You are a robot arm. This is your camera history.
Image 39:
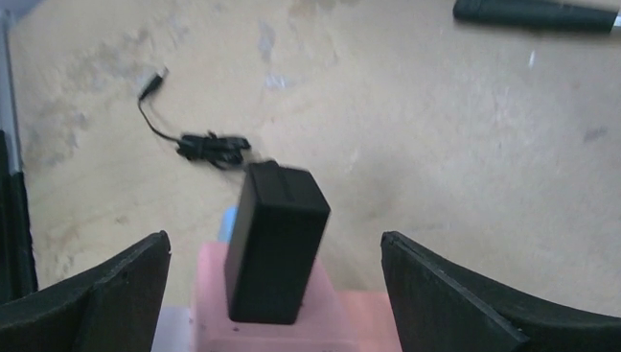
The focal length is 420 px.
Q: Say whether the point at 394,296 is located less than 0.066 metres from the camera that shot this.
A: No.
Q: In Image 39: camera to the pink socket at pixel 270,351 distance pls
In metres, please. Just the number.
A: 0.146
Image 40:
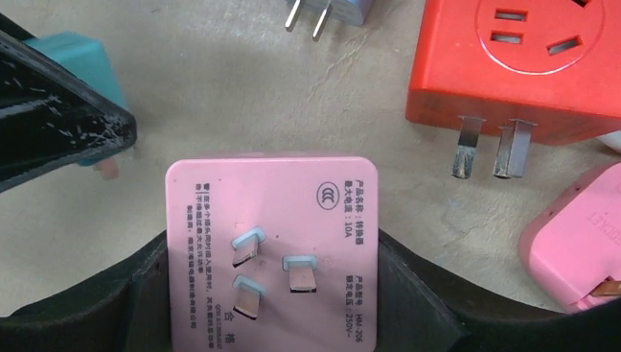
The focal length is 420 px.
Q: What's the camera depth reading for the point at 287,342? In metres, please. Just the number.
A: 0.116
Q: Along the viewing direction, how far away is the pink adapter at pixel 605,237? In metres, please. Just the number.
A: 0.147
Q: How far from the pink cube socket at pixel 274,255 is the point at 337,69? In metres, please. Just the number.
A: 0.101
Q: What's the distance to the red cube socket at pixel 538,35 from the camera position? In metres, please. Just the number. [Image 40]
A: 0.114
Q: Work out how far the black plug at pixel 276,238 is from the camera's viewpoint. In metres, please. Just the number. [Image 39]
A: 0.135
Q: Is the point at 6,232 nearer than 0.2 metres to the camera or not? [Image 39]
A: No.
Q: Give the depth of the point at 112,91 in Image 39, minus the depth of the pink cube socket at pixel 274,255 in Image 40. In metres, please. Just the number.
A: 0.250
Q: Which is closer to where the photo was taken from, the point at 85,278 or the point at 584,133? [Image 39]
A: point at 85,278
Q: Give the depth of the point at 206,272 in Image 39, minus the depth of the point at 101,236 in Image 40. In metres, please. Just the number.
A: -0.035
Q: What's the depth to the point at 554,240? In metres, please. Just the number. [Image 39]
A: 0.206
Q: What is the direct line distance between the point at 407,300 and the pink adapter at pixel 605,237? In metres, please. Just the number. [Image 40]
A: 0.091
